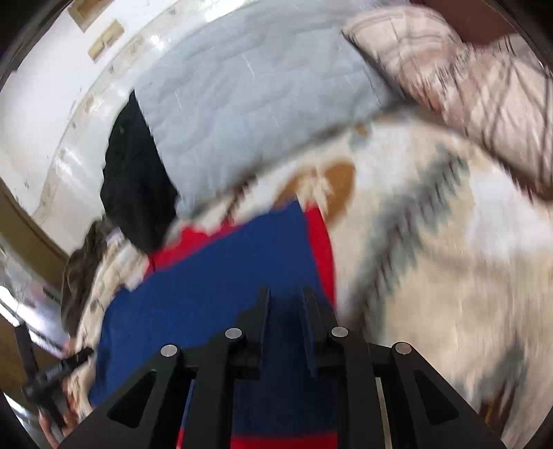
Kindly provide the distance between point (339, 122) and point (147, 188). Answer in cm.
around 36.3 centimetres
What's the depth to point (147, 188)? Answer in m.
around 0.346 metres
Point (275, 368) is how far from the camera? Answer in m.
around 0.124 metres
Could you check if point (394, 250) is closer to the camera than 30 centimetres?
yep
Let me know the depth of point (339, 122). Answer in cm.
around 28.9 centimetres
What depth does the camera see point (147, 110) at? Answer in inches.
around 11.9 inches
